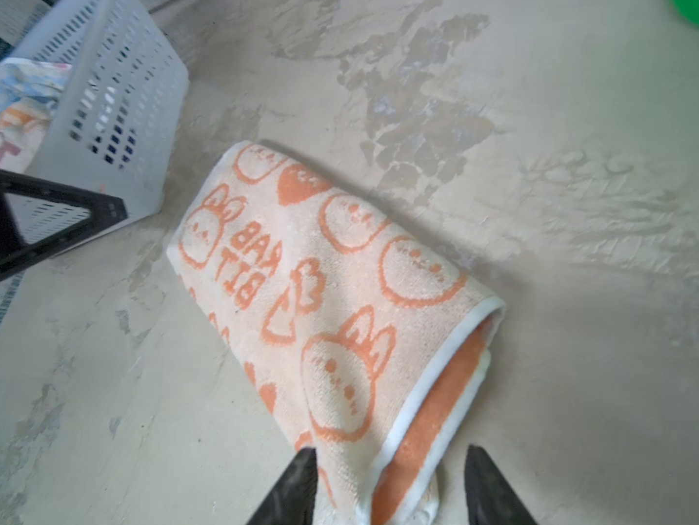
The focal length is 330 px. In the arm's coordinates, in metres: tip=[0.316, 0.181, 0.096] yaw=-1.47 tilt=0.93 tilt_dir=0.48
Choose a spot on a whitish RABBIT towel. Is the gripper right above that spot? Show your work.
Whitish RABBIT towel: pixel (352, 321)
Going straight down, the gripper lands at: (446, 452)
Offset right in the image ≈ -0.046 m
Offset up in the image ≈ 0.059 m
Image right, in the arm's axes = (cos(yaw), sin(yaw)) = (cos(-1.47), sin(-1.47)) = (0.101, -0.995)
Image up, in the arm's axes = (-sin(yaw), cos(yaw)) = (0.995, 0.101)
Move = offset right × image right + offset up × image up = -0.046 × (0.101, -0.995) + 0.059 × (0.995, 0.101) = (0.054, 0.052) m
New position = tip + move = (0.316, 0.181) + (0.054, 0.052) = (0.370, 0.233) m
Length of the move = √(0.054² + 0.052²) = 0.075 m
Lined up (within 0.02 m)? 0.075 ≥ 0.02, so no
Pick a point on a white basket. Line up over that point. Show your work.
White basket: pixel (105, 150)
Going straight down, the gripper lands at: (446, 452)
Offset right in the image ≈ -0.284 m
Offset up in the image ≈ 0.224 m
Image right, in the arm's axes = (cos(yaw), sin(yaw)) = (cos(-1.47), sin(-1.47)) = (0.101, -0.995)
Image up, in the arm's axes = (-sin(yaw), cos(yaw)) = (0.995, 0.101)
Move = offset right × image right + offset up × image up = -0.284 × (0.101, -0.995) + 0.224 × (0.995, 0.101) = (0.194, 0.305) m
New position = tip + move = (0.316, 0.181) + (0.194, 0.305) = (0.510, 0.486) m
Length of the move = √(0.194² + 0.305²) = 0.361 m
Lined up before moving (within 0.02 m)? 0.361 ≥ 0.02, so no
